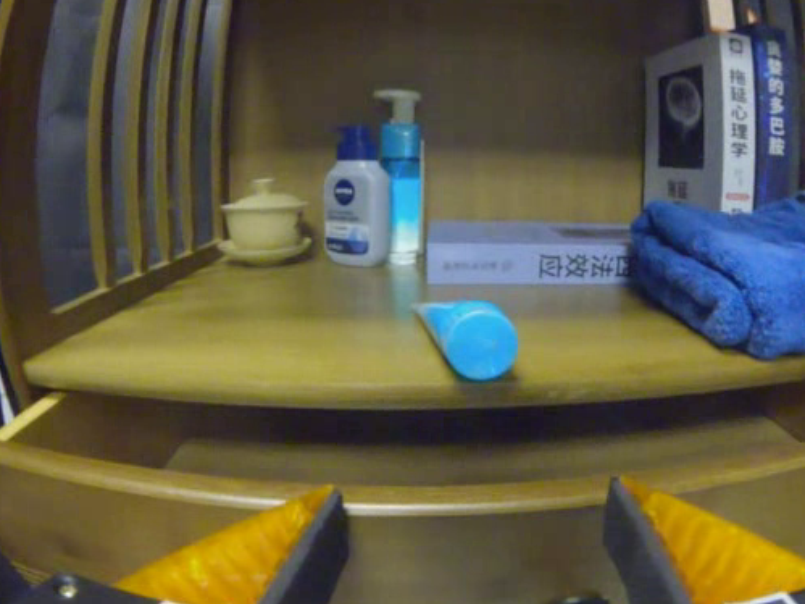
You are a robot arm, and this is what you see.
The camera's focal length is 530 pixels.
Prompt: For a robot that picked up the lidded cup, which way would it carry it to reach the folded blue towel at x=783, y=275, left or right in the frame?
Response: right

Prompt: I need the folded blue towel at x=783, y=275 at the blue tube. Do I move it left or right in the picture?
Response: left

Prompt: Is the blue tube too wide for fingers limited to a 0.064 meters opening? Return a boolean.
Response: False

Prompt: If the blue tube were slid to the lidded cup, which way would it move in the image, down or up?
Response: up

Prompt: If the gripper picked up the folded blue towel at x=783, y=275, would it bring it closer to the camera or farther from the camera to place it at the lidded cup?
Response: farther

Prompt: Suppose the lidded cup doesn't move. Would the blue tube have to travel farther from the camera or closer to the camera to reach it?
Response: farther

